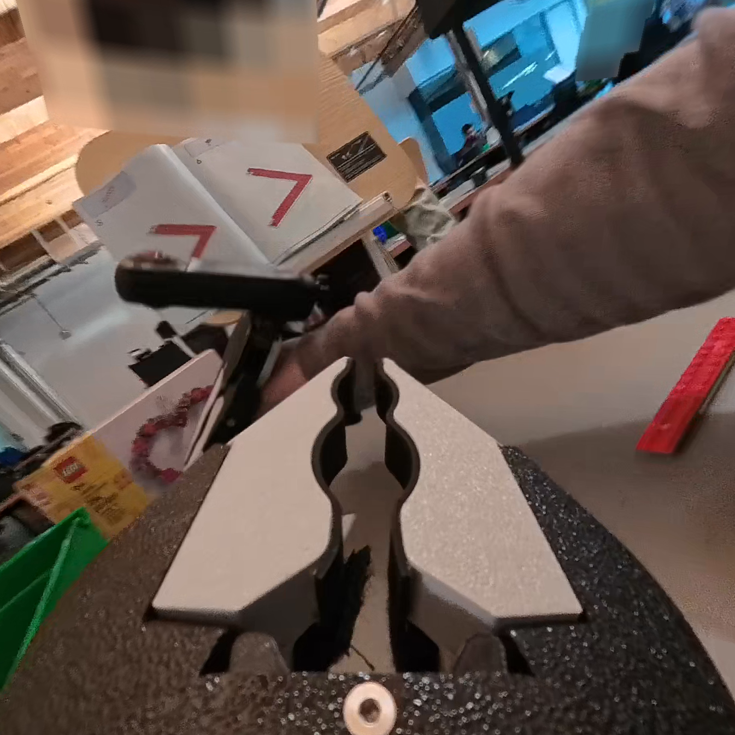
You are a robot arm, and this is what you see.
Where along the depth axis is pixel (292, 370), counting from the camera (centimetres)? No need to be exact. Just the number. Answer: 29
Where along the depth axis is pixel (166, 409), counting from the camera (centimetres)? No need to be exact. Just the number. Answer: 44
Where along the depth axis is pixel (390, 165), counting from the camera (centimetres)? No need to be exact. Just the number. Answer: 57
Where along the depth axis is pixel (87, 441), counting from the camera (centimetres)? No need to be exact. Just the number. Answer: 41
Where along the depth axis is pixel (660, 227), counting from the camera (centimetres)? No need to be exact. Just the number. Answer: 18
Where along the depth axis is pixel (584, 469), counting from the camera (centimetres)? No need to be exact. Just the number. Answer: 23
